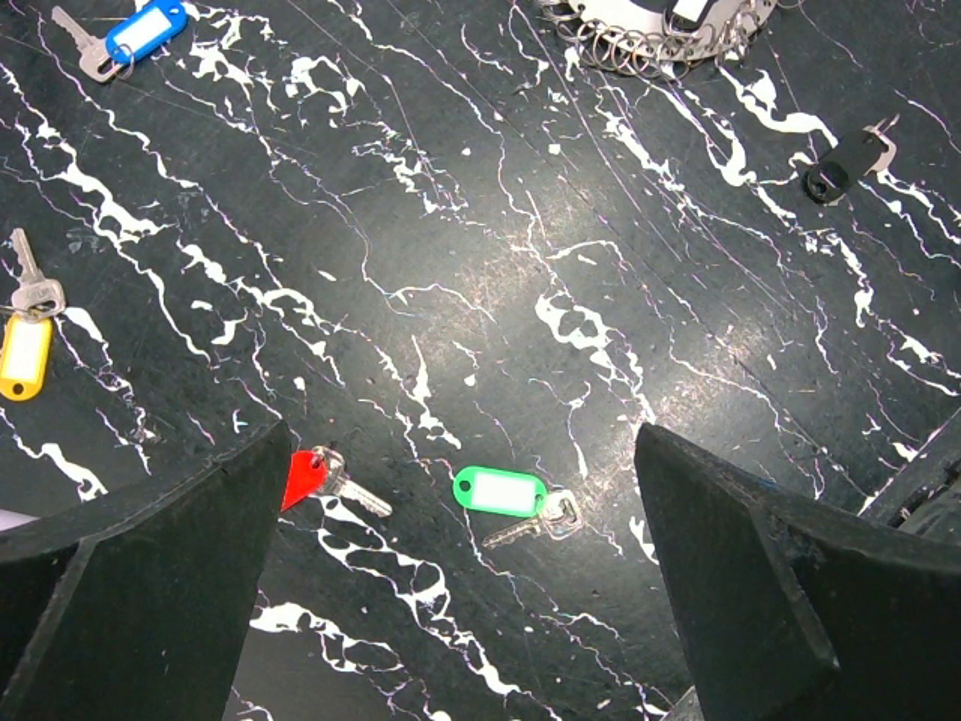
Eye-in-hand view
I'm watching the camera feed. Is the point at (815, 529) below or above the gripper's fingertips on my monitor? below
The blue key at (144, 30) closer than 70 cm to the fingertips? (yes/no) yes
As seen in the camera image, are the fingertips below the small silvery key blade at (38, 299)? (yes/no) yes
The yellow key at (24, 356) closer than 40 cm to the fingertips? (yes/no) yes
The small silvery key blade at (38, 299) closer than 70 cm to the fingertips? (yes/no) yes
